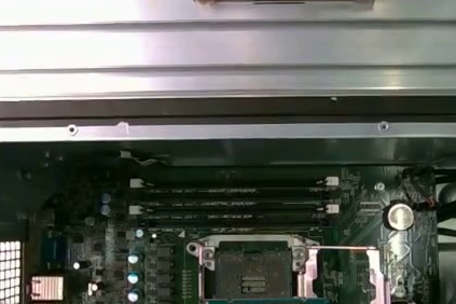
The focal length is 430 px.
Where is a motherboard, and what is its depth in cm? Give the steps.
Pixel: (151, 244)
Opposite edges: (32, 284), (437, 287)
Apparent size = √((437 - 32)² + (287 - 284)²) = 405 px
True size ≈ 30.0 cm
Depth = focal length · true size / apparent size = 430 · 30.0 / 405 = 31.9 cm
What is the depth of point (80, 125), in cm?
19.0
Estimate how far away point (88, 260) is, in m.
0.334
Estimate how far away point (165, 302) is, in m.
0.324
